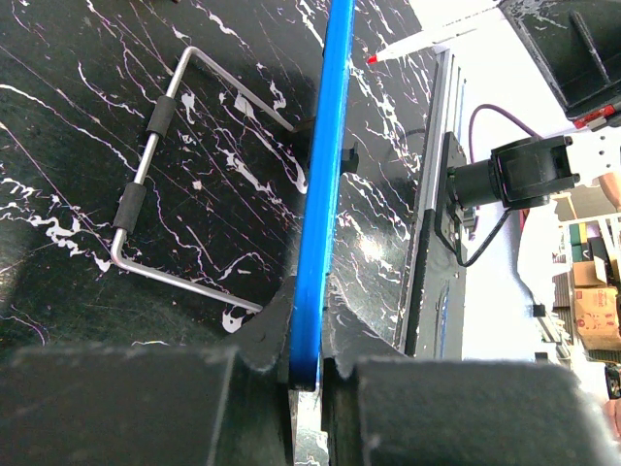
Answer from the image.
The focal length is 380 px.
> Is the marker seen at (x=432, y=38) beyond where the jaws end up after a 6 cm advance along their pointing direction?
[A] Yes [B] No
A
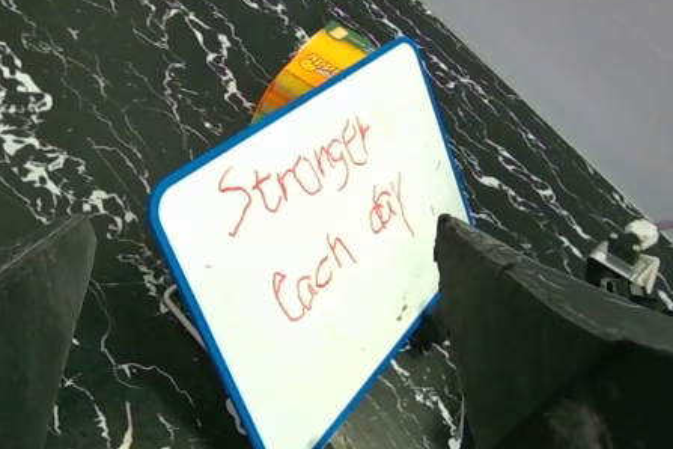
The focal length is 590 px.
> Is the whiteboard seen at (x=295, y=234) beyond where the jaws end up after a 17 cm advance along their pointing direction?
[A] Yes [B] No
B
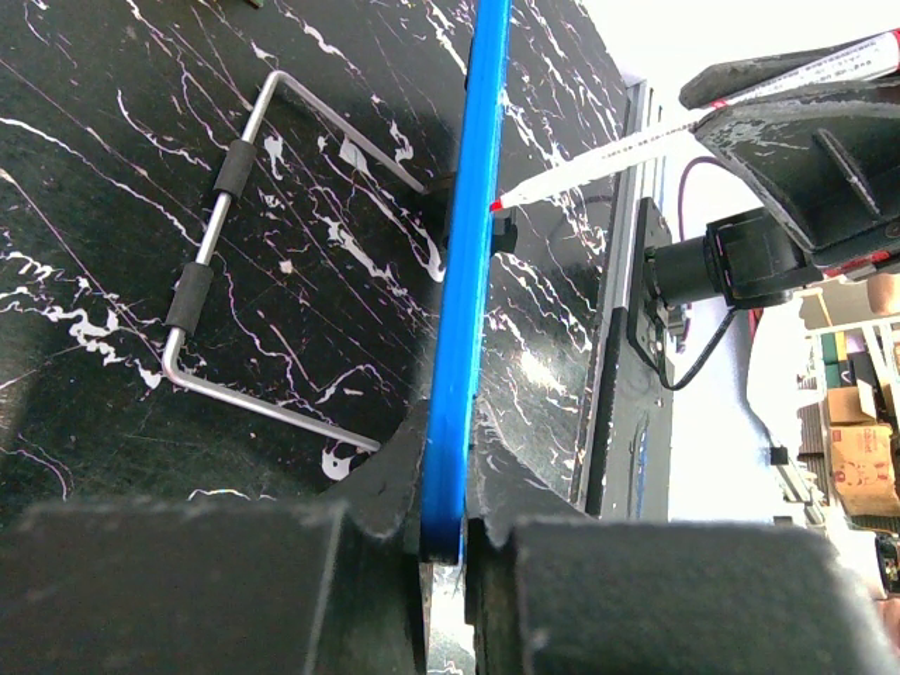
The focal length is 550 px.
> Is the marker seen at (x=869, y=59) beyond where the jaws end up after a 5.4 cm advance along their pointing direction?
[A] No [B] Yes
B
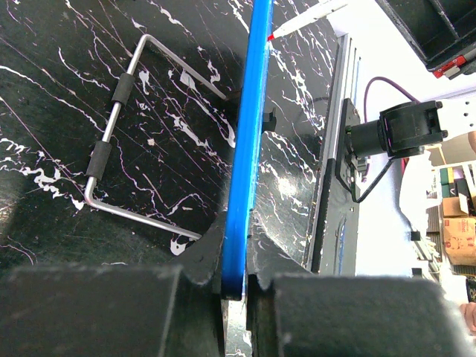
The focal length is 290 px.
> Is the marker seen at (x=317, y=11) beyond where the jaws end up after a 9 cm advance along their pointing direction?
[A] No [B] Yes
B
